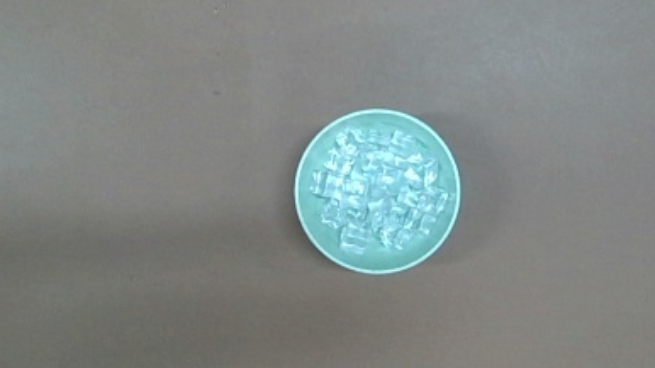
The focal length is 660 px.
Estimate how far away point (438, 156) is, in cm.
54.8
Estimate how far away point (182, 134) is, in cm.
58.2
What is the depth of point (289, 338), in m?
0.602
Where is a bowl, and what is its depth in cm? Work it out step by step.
Pixel: (309, 231)
Endpoints: (294, 191), (460, 191)
Apparent span = 460 - 294 = 166 px
Physical span ≈ 13.7 cm
Distance = focal length · physical span / apparent span = 660 · 13.7 / 166 = 54.5 cm
